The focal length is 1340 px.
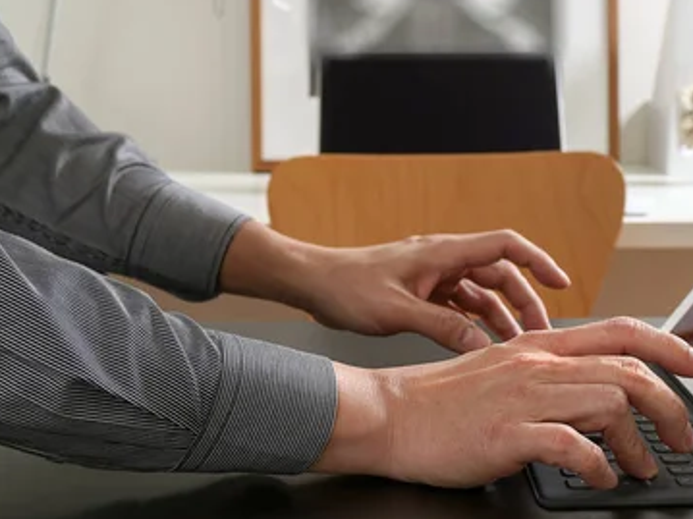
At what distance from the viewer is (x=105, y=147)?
1.12 meters

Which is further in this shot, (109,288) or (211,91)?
(211,91)

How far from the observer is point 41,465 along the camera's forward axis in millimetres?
704

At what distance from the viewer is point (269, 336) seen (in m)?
1.03

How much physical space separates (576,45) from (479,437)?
217 cm

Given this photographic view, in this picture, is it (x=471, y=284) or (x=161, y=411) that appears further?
(x=471, y=284)

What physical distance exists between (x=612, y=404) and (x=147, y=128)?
7.40ft

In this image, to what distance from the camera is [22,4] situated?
109 inches

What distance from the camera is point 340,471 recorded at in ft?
2.17

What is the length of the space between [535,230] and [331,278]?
760 millimetres

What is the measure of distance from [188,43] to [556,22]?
29.5 inches

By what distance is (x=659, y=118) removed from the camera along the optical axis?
103 inches

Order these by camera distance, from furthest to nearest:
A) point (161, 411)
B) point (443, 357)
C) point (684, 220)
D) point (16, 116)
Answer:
1. point (684, 220)
2. point (16, 116)
3. point (443, 357)
4. point (161, 411)

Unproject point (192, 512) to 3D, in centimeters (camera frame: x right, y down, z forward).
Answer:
(-7, 12, 62)

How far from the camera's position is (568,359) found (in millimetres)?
662

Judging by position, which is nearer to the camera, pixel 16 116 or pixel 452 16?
pixel 16 116

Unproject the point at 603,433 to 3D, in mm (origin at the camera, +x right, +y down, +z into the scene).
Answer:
(122, 83, 636)

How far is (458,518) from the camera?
603mm

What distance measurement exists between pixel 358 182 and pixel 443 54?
0.77 meters

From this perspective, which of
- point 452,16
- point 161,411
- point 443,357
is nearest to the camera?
point 161,411

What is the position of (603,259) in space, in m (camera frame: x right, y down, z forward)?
(0.33, 0.00, 1.74)

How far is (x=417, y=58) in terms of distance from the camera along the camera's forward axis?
2.37 meters

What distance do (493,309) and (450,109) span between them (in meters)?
1.38
